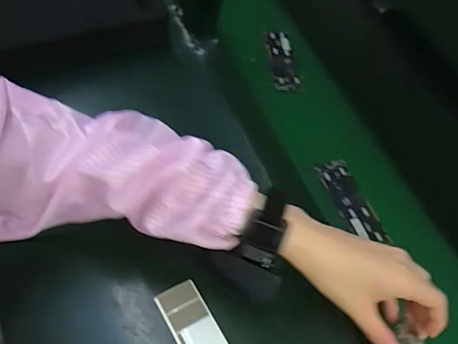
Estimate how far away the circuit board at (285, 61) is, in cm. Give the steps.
Endpoints: (276, 31), (289, 91)
Real size ≈ 9.3 cm
Size in pixels = √((289 − 276)² + (91 − 31)²) = 61 px
Focal length ≈ 400 px
Depth = focal length × real size / size in pixels = 400 × 9.3 / 61 = 61.0 cm
